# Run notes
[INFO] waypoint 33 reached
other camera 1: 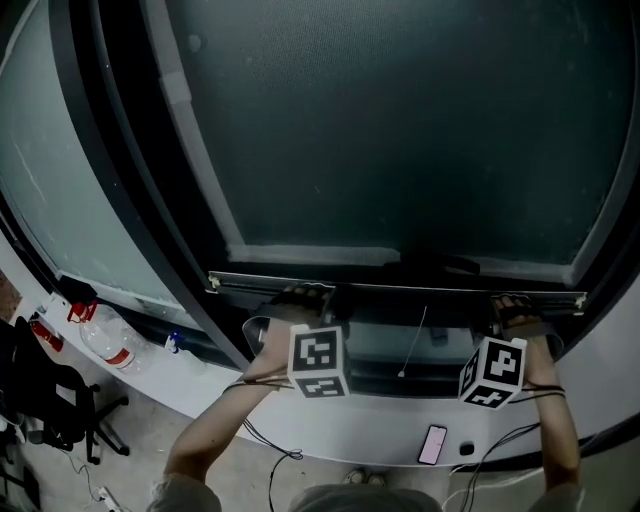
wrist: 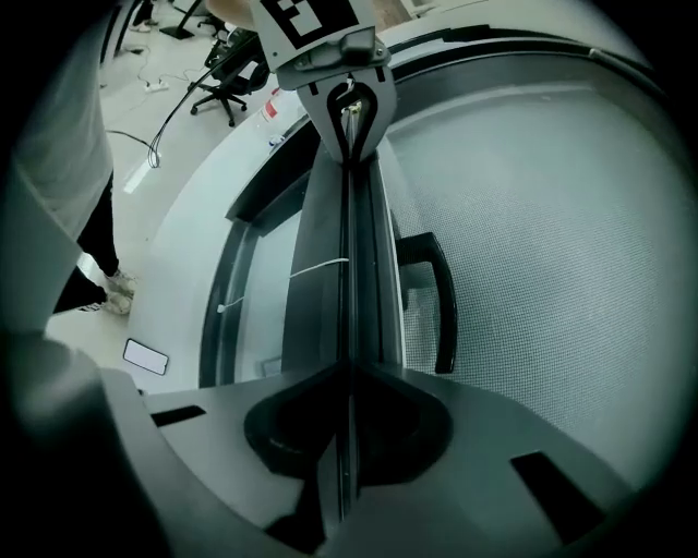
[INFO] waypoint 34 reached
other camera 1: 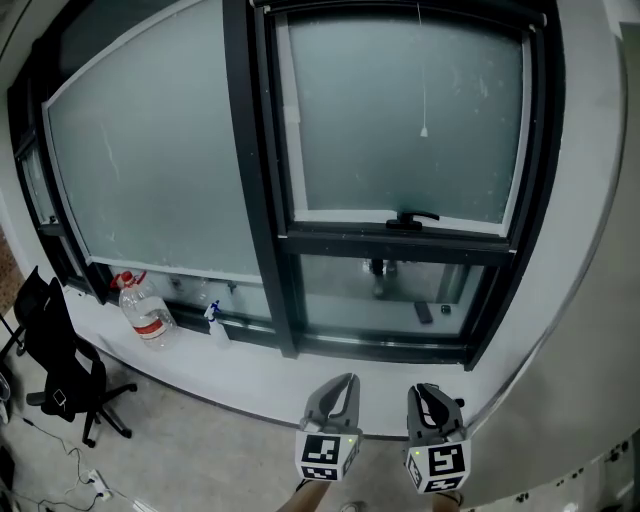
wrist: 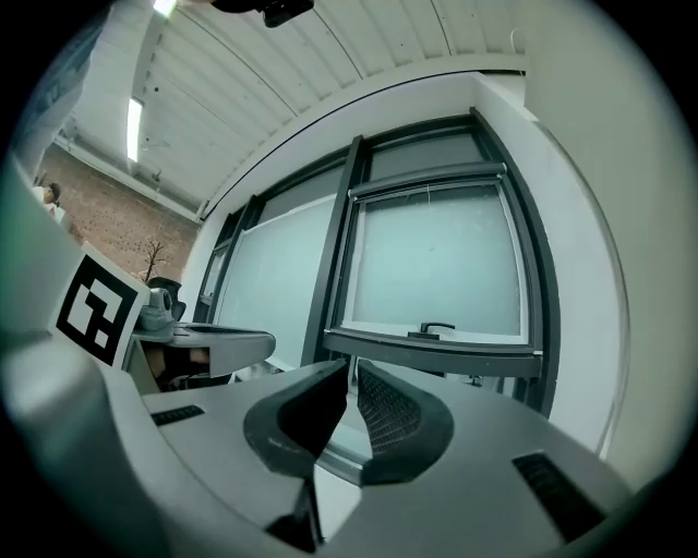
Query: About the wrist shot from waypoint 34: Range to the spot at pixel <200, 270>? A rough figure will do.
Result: 2002 millimetres
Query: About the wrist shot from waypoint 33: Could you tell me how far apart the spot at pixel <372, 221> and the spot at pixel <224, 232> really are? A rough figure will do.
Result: 806 millimetres
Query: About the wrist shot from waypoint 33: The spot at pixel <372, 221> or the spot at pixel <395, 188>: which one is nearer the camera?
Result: The spot at pixel <372, 221>
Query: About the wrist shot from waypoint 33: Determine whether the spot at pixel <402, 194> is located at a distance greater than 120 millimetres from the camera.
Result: Yes
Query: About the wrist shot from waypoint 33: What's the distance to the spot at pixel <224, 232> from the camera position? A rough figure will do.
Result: 640 millimetres
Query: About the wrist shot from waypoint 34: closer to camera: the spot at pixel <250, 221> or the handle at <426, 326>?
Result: The handle at <426, 326>
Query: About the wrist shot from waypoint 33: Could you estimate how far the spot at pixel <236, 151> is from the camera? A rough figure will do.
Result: 669 millimetres
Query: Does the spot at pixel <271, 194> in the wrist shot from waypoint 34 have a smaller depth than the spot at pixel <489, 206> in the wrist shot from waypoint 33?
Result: No
